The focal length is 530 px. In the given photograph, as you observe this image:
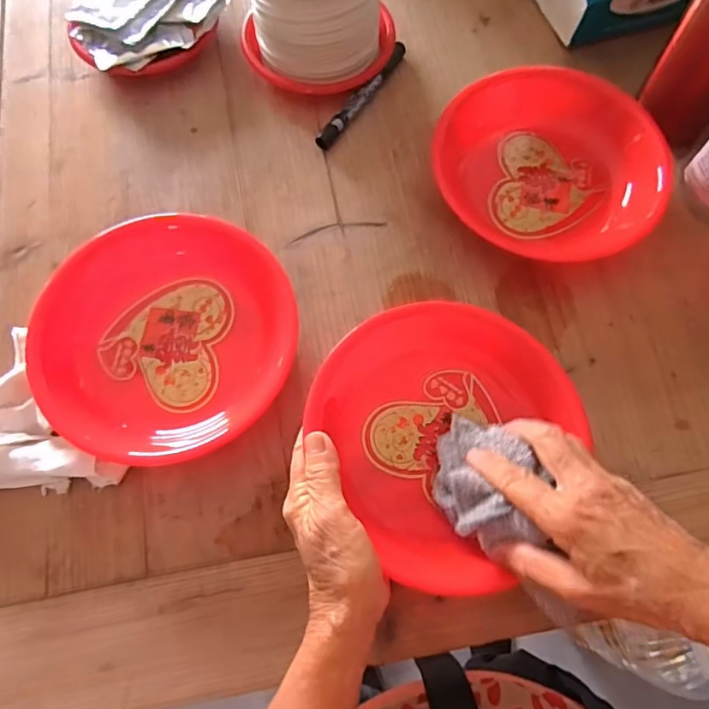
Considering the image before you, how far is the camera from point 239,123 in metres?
0.500

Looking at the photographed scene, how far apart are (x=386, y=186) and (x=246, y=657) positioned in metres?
0.384

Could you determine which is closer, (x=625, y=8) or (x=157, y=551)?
(x=157, y=551)

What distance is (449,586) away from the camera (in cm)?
33.5

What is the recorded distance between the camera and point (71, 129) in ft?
1.654

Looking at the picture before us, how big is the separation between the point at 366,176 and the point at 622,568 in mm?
361

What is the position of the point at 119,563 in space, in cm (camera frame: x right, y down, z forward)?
(-16.6, 14.7, 37.5)

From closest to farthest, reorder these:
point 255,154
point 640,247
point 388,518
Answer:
point 388,518
point 640,247
point 255,154

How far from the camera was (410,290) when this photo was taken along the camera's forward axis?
1.437ft

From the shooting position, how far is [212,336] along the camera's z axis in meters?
0.422

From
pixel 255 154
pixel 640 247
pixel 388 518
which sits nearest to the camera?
pixel 388 518

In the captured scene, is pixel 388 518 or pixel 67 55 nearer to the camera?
pixel 388 518

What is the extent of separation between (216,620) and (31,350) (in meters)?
0.231

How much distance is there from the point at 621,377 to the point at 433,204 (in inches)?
8.24

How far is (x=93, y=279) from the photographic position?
1.329ft

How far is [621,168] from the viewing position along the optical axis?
18.01 inches

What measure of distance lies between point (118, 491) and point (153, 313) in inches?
5.44

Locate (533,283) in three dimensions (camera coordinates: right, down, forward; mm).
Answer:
(148, -58, 438)

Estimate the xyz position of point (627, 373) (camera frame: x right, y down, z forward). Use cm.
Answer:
(21.0, 1.5, 40.9)

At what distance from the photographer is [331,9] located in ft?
1.481

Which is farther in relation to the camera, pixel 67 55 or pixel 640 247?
pixel 67 55

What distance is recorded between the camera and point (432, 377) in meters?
0.401

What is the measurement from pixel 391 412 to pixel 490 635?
0.532 feet
